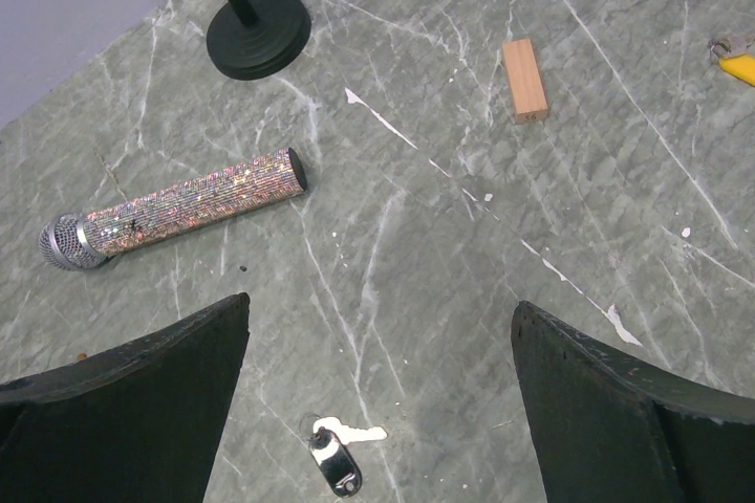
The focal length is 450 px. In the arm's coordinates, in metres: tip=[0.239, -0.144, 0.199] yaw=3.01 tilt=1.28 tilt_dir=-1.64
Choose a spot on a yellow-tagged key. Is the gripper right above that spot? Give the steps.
Yellow-tagged key: pixel (742, 67)
Going straight down, the gripper lands at: (439, 378)
Offset right in the image ~ 0.245 m
Offset up in the image ~ 0.230 m
Image right, in the arm's axes = (cos(yaw), sin(yaw)) = (cos(3.01), sin(3.01)) = (-0.991, 0.131)
Image up, in the arm's axes = (-sin(yaw), cos(yaw)) = (-0.131, -0.991)
Move = offset right * image right + offset up * image up = 0.245 * (-0.991, 0.131) + 0.230 * (-0.131, -0.991) = (-0.273, -0.196) m
Target = tip + move = (0.239, -0.144) + (-0.273, -0.196) = (-0.034, -0.340) m
Distance to move = sqrt((-0.273)**2 + (-0.196)**2) = 0.336 m
Lined up (within 0.02 m)? 0.336 >= 0.02, so no
